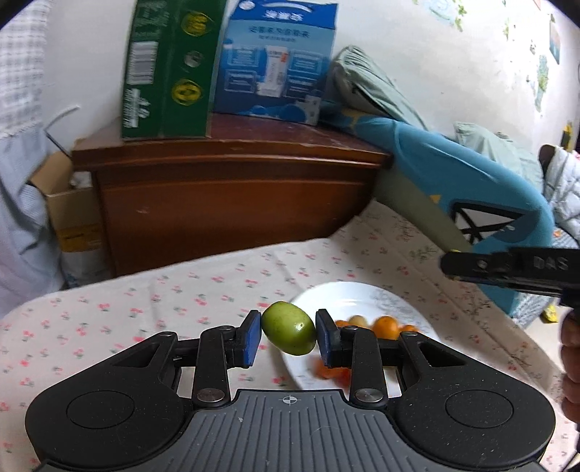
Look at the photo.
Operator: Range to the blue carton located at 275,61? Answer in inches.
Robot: 18.6 in.
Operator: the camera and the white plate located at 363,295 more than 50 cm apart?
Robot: No.
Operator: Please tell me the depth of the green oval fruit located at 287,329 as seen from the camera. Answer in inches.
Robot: 5.5 in.
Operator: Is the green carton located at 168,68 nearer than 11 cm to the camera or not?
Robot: No.
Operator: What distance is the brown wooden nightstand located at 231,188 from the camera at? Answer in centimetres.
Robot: 37.0 cm.
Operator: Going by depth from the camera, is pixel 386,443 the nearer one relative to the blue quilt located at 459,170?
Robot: Yes.
